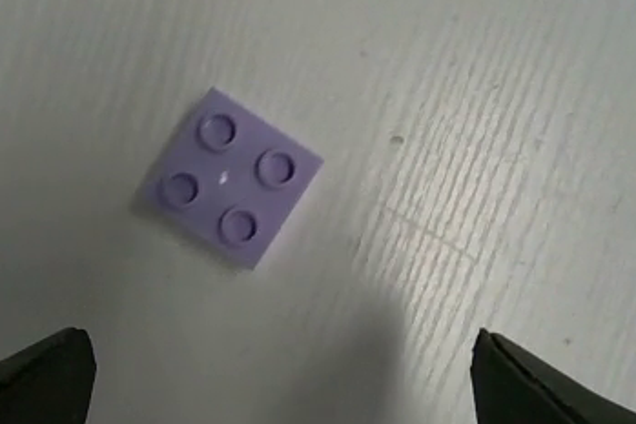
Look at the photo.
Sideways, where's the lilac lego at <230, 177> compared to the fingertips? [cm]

left: 1.3 cm

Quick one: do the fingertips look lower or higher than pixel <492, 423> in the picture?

higher

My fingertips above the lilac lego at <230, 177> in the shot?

no

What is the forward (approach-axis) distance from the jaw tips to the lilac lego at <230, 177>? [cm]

about 4.0 cm

